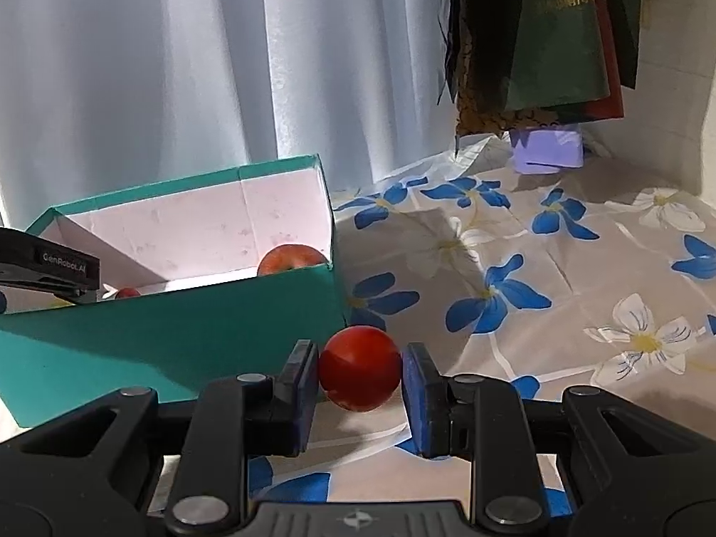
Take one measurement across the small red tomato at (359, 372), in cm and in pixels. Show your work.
Real span ≈ 2.1 cm
Endpoints: (359, 325), (359, 411)
Span in the image = 411 - 325 = 86 px
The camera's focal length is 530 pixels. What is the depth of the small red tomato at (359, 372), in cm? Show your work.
Distance from the camera = focal length * real span / span in the image = 530 * 2.1 / 86 = 12.9 cm
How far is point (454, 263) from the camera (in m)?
0.492
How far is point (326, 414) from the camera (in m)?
0.345
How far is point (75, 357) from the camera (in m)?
0.318
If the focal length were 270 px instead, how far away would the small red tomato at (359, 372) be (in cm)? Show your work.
Distance from the camera = focal length * real span / span in the image = 270 * 2.1 / 86 = 6.6 cm
